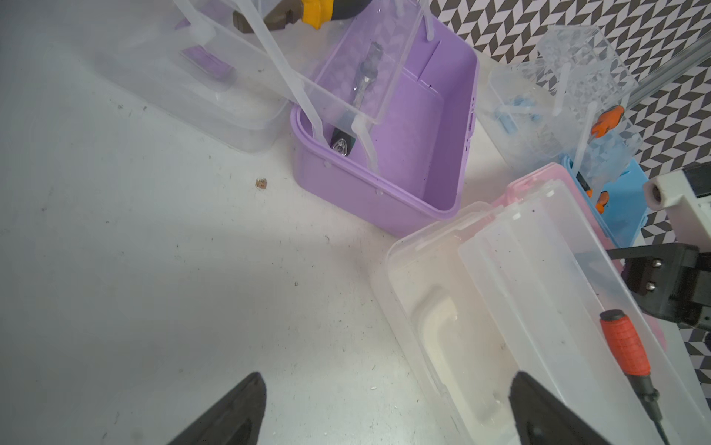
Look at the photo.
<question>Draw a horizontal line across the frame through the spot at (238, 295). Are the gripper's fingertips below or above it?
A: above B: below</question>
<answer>B: below</answer>
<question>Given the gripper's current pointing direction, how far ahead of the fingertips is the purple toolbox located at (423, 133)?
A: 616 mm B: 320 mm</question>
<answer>B: 320 mm</answer>
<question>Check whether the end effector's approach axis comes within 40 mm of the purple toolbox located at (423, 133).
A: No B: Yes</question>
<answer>A: No</answer>
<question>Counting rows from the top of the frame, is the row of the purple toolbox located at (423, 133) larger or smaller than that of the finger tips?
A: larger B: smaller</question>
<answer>B: smaller</answer>
